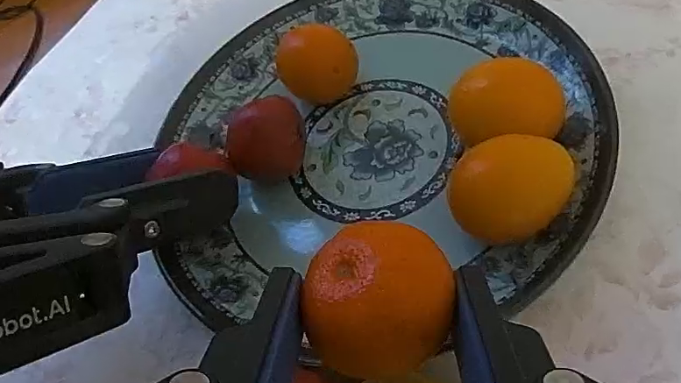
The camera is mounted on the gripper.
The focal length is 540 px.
(1) If this camera image were flipped horizontally twice, which side of the orange at pixel (380, 288) would the red apple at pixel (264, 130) be on: left or right?
Options: left | right
Solution: left
(2) If one person said the red apple is left of the orange at pixel (380, 288) and another said the orange at pixel (380, 288) is left of the red apple, which claim would be right, the second claim or the first claim?
Options: the first claim | the second claim
Solution: the first claim
